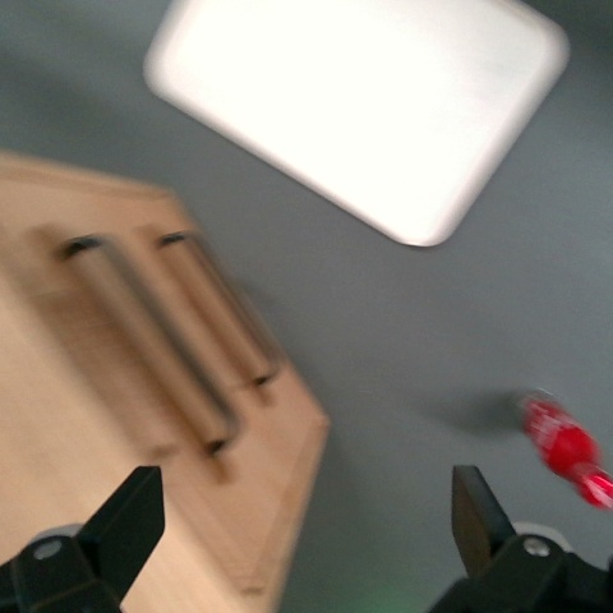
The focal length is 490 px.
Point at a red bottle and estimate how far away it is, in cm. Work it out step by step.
Position in the image: (570, 450)
Opposite edges: (551, 469), (587, 433)
Size in pixels = sqrt((587 - 551)^2 + (469 - 433)^2) = 51 px
Physical size ≈ 4.9 cm
Distance = focal length * physical size / size in pixels = 490 * 4.9 / 51 = 47.1 cm
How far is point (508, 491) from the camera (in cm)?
60.2
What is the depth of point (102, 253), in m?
0.353
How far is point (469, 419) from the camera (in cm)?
59.3
